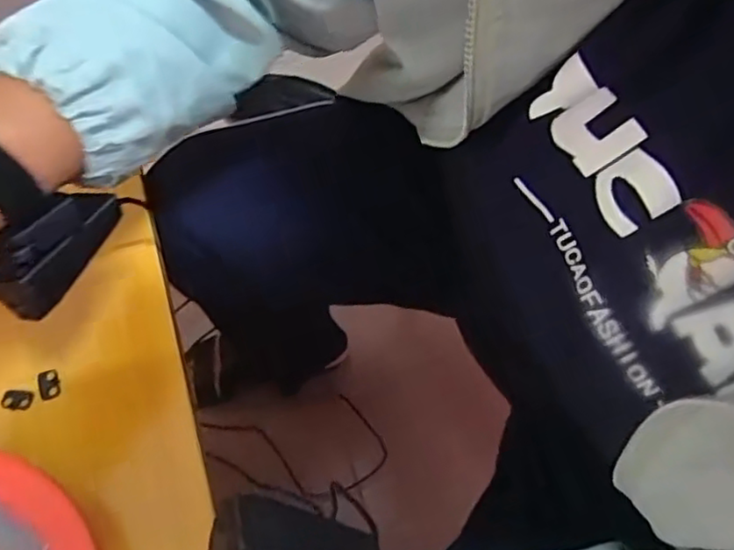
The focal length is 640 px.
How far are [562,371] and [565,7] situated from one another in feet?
0.822

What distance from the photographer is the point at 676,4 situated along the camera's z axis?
0.199m

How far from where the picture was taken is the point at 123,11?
290 mm

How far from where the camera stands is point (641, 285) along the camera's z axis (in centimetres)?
24.0

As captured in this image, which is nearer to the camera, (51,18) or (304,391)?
(51,18)

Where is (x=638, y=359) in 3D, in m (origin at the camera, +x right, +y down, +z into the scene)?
(0.100, 0.031, 0.242)

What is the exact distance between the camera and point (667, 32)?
0.206 m

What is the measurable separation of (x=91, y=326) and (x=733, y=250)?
0.342 meters

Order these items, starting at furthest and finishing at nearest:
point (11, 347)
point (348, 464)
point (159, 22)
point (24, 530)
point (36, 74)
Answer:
point (348, 464) → point (11, 347) → point (24, 530) → point (159, 22) → point (36, 74)

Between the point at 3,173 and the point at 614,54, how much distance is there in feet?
0.818

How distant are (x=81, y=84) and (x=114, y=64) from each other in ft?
0.058

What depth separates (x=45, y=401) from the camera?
37.1cm

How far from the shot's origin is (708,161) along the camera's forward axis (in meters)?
0.217

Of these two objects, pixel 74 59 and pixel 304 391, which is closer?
pixel 74 59

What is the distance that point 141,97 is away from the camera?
289mm

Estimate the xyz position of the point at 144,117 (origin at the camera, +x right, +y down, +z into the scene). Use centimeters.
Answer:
(-10.4, -7.4, 29.4)

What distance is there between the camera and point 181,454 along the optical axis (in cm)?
37.7

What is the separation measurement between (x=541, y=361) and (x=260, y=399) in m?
0.520

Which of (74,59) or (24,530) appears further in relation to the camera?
(24,530)

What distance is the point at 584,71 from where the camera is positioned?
22.0cm

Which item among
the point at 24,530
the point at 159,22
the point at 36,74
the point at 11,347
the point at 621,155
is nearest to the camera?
the point at 621,155

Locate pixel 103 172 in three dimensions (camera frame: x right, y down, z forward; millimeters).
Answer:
(-128, -50, 304)

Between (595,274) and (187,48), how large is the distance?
0.696 feet
